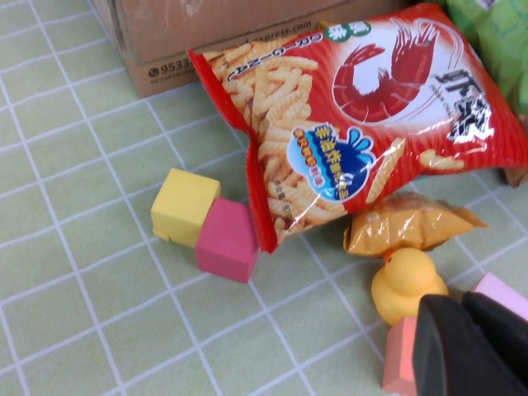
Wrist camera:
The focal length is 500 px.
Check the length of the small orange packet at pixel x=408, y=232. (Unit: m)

0.084 metres

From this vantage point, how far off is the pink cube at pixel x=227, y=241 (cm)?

31.1 centimetres

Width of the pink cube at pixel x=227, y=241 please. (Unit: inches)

1.5 inches

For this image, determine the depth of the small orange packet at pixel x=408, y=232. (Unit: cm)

32.3 centimetres

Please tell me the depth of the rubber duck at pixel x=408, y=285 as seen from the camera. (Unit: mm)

310 millimetres

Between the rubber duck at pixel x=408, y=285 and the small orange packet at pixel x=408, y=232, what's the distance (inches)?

1.4 inches

